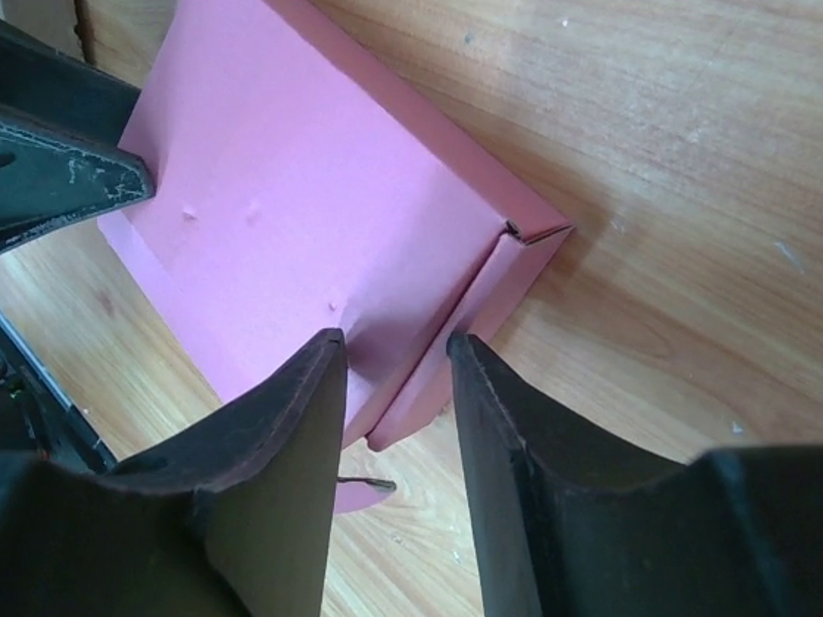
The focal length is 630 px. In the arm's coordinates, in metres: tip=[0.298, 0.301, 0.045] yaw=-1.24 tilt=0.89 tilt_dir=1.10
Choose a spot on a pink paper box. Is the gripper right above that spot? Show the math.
Pink paper box: at (334, 217)
Spot straight below the gripper: (383, 345)
Offset right in the image ≈ -0.015 m
Offset up in the image ≈ 0.030 m
Image right, in the arm's axes = (cos(yaw), sin(yaw)) = (cos(-1.24), sin(-1.24)) = (0.325, -0.946)
Image up, in the arm's axes = (-sin(yaw), cos(yaw)) = (0.946, 0.325)
Move = offset right × image right + offset up × image up = -0.015 × (0.325, -0.946) + 0.030 × (0.946, 0.325) = (0.024, 0.024) m
Goal = tip + move = (0.298, 0.301) + (0.024, 0.024) = (0.322, 0.325) m
Length of the move = √(0.024² + 0.024²) = 0.034 m
Lined up (within 0.02 m)? 0.034 ≥ 0.02, so no
